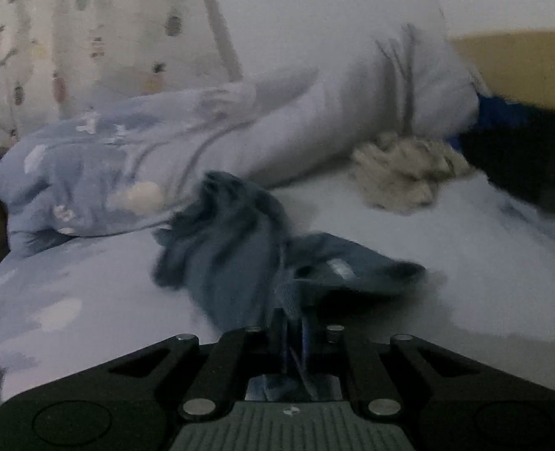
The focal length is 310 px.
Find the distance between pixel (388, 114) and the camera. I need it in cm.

72.7 cm

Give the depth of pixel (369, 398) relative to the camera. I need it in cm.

6.0 cm

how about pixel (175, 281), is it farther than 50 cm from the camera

no

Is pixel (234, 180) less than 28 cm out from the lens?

no

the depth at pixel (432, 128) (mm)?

763 mm

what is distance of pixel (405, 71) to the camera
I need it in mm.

721 mm

